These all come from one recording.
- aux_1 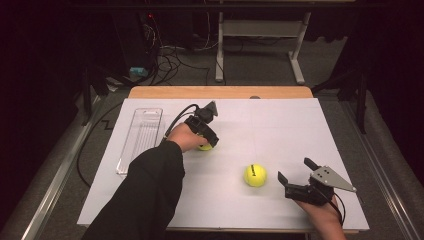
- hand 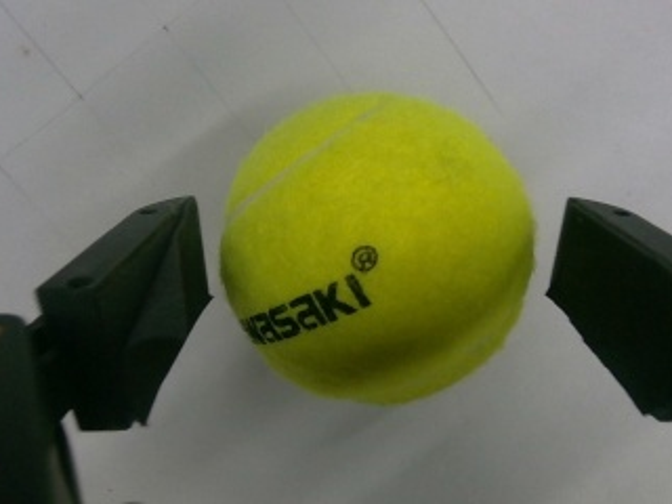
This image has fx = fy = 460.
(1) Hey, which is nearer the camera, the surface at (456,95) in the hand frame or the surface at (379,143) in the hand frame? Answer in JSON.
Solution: {"answer": "surface at (379,143) in the hand frame"}
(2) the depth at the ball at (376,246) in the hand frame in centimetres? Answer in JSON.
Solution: {"answer_cm": 8.4}
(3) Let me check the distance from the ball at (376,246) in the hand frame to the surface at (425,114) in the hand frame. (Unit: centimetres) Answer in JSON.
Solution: {"answer_cm": 2.6}
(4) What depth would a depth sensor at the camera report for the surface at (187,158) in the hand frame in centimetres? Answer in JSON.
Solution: {"answer_cm": 13.1}
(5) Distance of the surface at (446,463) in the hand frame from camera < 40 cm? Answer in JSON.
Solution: {"answer": true}
